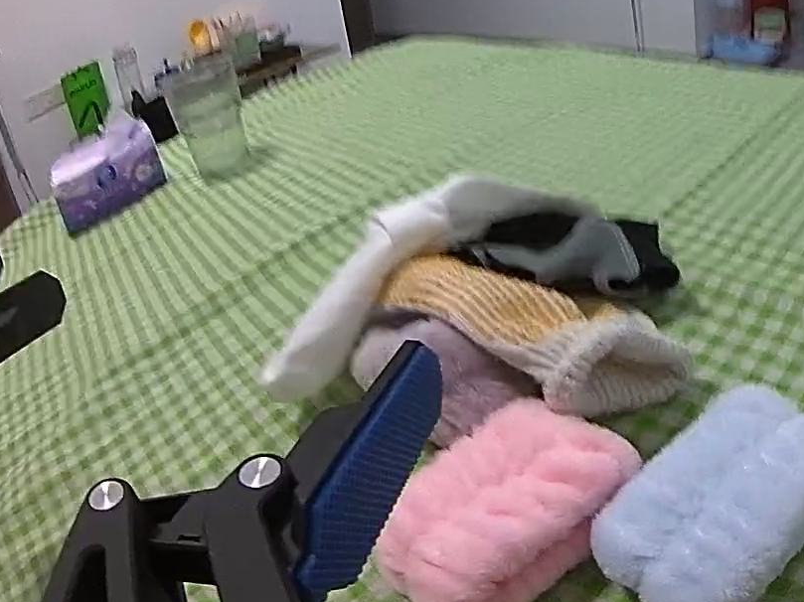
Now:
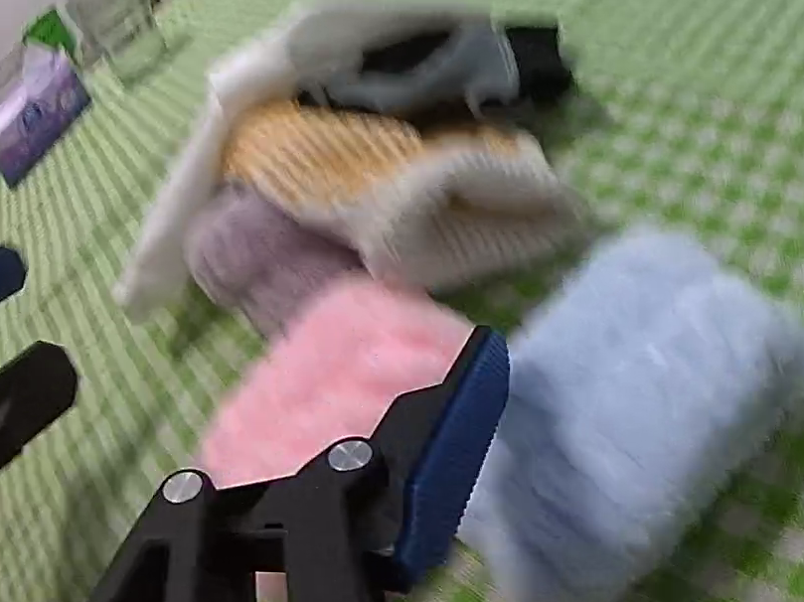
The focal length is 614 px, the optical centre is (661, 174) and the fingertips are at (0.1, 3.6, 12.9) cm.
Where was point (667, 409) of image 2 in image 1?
[777, 490]
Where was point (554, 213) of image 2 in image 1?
[670, 370]
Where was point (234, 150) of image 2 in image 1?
[398, 282]
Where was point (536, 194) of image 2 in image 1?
[663, 355]
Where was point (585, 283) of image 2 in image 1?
[713, 413]
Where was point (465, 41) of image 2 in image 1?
[588, 227]
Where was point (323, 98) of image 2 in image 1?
[484, 258]
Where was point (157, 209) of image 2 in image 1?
[310, 312]
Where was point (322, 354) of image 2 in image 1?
[510, 450]
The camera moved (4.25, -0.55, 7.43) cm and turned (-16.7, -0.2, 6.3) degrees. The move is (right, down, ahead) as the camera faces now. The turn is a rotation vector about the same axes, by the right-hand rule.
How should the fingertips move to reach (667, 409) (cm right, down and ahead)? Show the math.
Match in image 1: (777, 490)
Lens distortion: too large to triangulate
Depth by eye ~ 11.5 cm
Right of the camera ~ 0.1 cm
Down from the camera ~ 4.6 cm
Offset = (right, down, depth) - fingertips = (0.1, 4.6, 11.5) - (0.1, 3.6, 12.9) = (0.0, 1.0, -1.4) cm
Between the fingers? yes
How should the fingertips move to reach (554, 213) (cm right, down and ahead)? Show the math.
Match in image 1: (670, 370)
Lens distortion: small
With the camera's turn undone = (670, 370) rotated by (16.7, 0.2, -6.3) degrees = (683, 183)
Disparity in x = 683 - 554 = 129 px
Pixels from centre = 683 - 661 = 22 px
Depth = (focal length * move right - pixels from centre * move ahead) / disparity = (614 * 4.25 - 22 * 7.43) / 129 = (2609.5 - 163.46) / 129 = 2446.04 / 129 = 19.0 cm
Right of the camera = (x - centre x) * depth / focal length = (554 - 661) * 19.0 / 614 = -3.3 cm
Down from the camera = (y - centre y) * depth / focal length = (213 - 174) * 19.0 / 614 = 1.2 cm
Offset = (right, down, depth) - fingertips = (-3.3, 1.2, 19.0) - (0.1, 3.6, 12.9) = (-3.4, -2.4, 6.1) cm
Between the fingers? no
